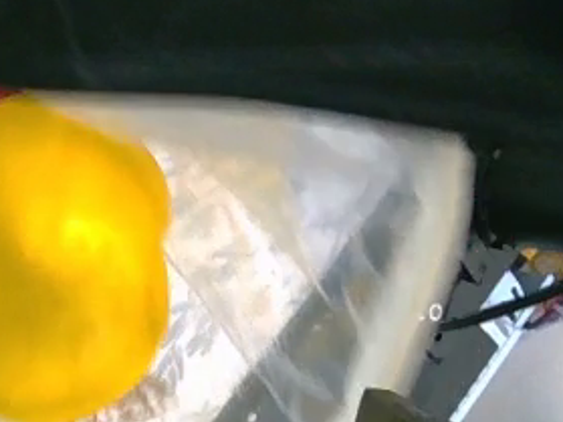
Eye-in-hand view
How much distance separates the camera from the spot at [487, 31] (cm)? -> About 9.1 centimeters.
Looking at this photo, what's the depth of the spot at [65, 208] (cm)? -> About 17.4 centimeters.
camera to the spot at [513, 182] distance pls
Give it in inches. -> About 18.7 inches.
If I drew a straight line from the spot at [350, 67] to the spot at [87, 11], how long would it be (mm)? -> About 27 millimeters.
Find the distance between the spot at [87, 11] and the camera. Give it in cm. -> About 8.5 centimeters.
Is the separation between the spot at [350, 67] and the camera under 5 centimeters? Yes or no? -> No.
